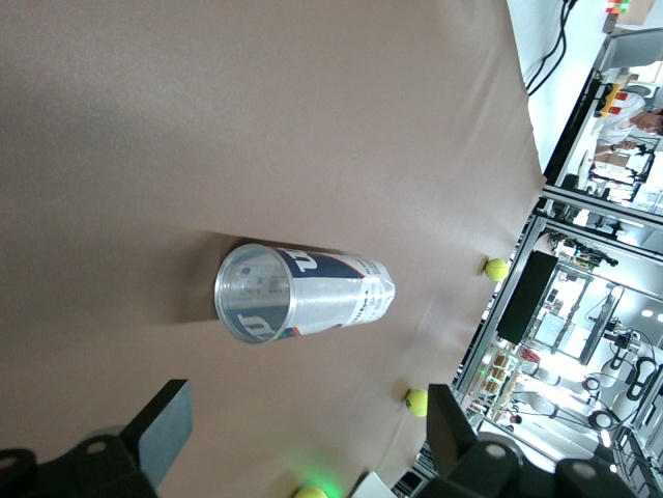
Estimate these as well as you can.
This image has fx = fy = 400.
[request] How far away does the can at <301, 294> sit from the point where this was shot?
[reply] approximately 311 mm
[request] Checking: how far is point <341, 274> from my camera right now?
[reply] approximately 363 mm
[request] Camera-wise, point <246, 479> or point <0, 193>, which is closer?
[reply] point <0, 193>
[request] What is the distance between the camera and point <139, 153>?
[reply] approximately 234 mm
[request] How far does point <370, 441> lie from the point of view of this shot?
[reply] approximately 910 mm
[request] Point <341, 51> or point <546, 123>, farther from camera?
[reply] point <546, 123>
